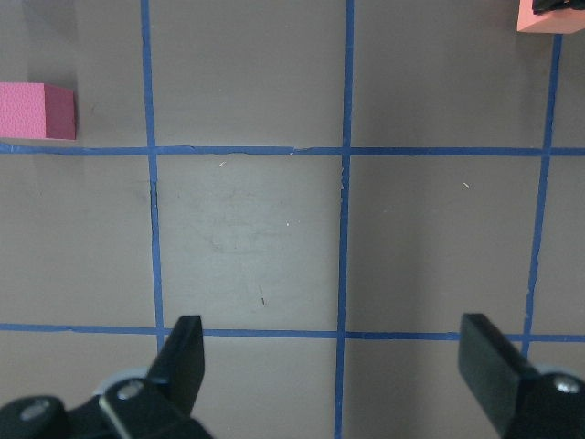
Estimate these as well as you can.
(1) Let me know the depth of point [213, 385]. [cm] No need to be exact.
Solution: 58
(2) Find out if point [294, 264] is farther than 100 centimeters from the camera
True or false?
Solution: False.
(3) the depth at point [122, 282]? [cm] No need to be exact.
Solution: 56
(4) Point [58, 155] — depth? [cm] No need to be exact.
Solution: 53
